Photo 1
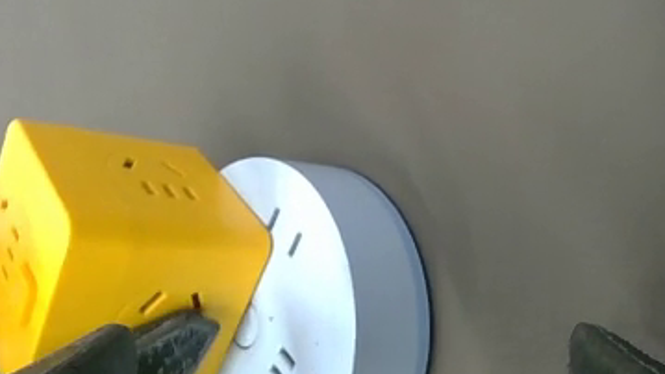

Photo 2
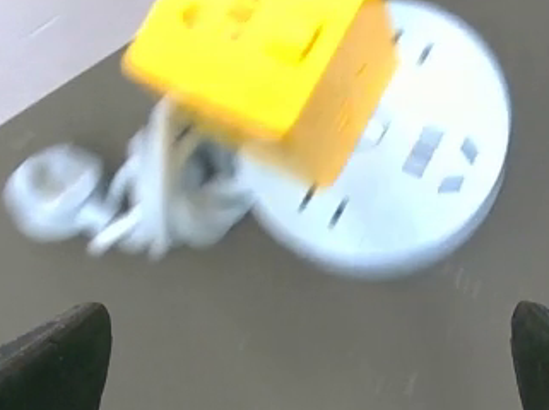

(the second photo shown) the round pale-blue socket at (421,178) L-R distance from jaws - 0.04 m to the right
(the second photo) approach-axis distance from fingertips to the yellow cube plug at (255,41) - 0.08 m
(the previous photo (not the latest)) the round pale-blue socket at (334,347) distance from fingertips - 0.04 m
